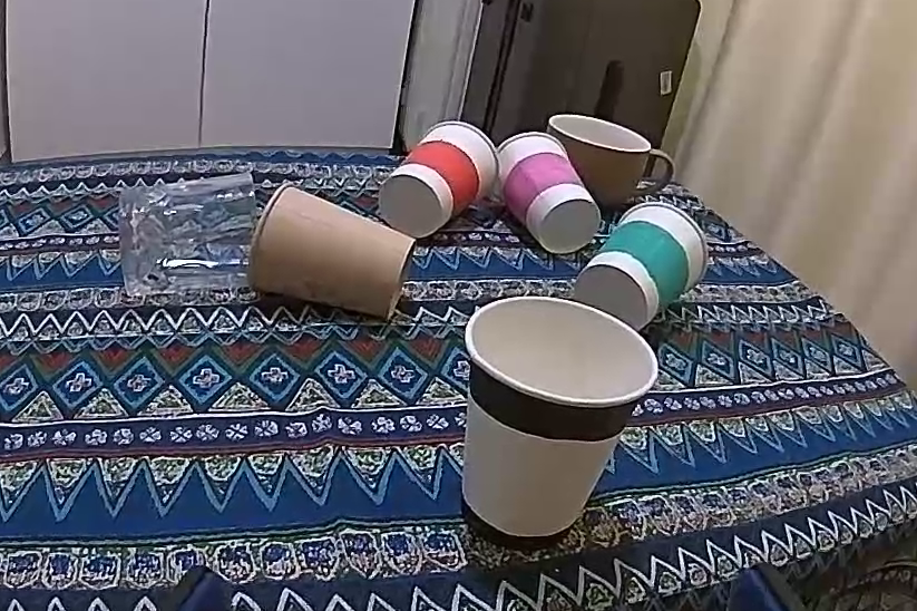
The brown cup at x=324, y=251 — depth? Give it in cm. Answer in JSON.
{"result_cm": 37.5}
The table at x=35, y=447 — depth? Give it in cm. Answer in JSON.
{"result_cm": 27.6}
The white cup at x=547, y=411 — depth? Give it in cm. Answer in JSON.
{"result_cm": 23.8}
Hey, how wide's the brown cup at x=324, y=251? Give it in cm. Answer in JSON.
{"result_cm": 5.8}
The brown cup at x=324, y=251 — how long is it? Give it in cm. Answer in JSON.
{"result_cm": 8.9}
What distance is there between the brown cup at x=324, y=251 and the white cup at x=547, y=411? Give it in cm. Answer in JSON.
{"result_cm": 19.6}
